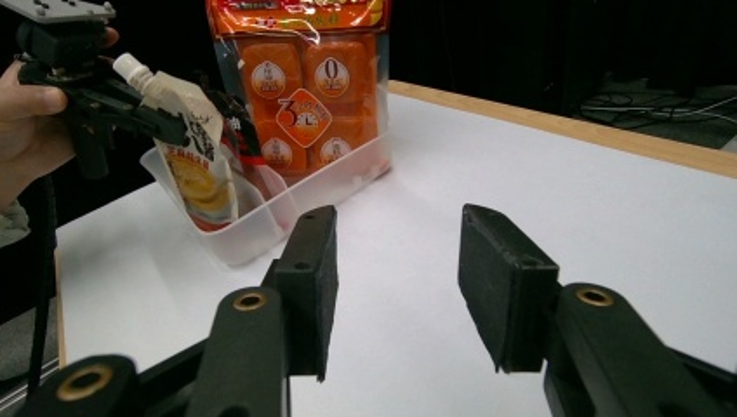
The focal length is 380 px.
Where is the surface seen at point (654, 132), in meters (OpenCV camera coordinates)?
(1.181, -0.315, 1.537)

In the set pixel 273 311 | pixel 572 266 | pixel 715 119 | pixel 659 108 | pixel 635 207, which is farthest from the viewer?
pixel 659 108

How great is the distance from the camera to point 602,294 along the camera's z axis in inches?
2.67

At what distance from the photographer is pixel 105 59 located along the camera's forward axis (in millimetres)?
340

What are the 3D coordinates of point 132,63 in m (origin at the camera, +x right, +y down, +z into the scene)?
(-0.186, -0.116, 0.298)

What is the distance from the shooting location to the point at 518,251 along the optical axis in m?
0.08

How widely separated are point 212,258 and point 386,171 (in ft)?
0.68

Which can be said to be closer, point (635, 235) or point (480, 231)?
point (480, 231)

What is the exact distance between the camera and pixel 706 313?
229mm

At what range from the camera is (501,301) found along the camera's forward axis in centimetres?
7.7

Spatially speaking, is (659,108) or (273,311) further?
(659,108)

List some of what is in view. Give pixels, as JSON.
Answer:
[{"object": "clear bin", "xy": [263, 219]}]

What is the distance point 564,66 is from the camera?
1.49m

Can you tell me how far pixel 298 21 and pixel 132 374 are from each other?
1.232 feet

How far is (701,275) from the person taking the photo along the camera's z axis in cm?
25.0

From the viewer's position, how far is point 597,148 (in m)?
0.39

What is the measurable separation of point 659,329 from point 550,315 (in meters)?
0.22

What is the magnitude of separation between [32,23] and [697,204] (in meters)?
0.54
